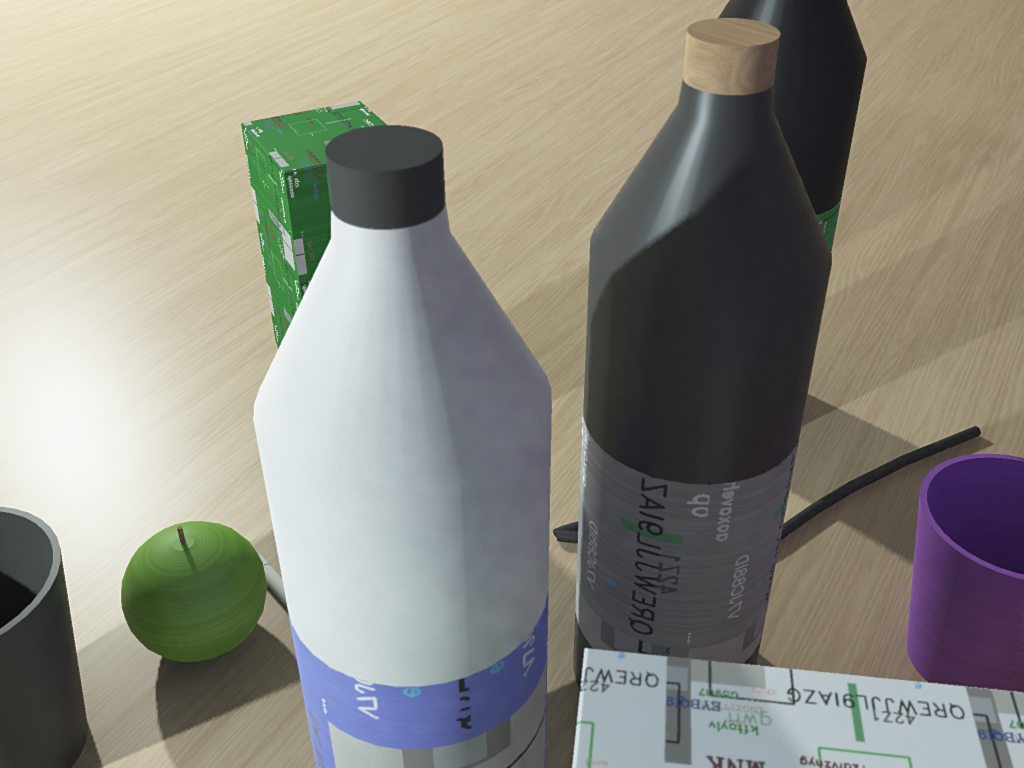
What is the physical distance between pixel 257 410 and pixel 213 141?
32.99 inches

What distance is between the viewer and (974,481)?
515 millimetres

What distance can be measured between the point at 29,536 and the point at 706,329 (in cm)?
30.6

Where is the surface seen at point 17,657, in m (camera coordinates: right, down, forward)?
(-0.194, 0.107, 0.420)

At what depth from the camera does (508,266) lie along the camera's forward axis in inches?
33.87

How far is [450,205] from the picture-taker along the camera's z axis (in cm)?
95.2

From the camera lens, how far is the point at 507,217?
0.93 metres

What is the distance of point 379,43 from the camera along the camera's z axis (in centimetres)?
132.6

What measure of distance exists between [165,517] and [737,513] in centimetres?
35.4

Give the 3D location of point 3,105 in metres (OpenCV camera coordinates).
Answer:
(-0.551, -0.302, 1.160)

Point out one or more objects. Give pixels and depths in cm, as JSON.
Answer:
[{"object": "bottle", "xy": [409, 482], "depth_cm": 28.2}]

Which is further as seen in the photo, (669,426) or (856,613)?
(856,613)

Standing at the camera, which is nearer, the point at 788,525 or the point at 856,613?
the point at 856,613

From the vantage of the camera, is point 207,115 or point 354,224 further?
point 207,115

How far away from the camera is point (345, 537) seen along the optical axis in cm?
29.4

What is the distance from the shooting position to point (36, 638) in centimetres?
42.6

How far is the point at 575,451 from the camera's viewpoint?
666mm

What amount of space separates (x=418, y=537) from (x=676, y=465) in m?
0.14
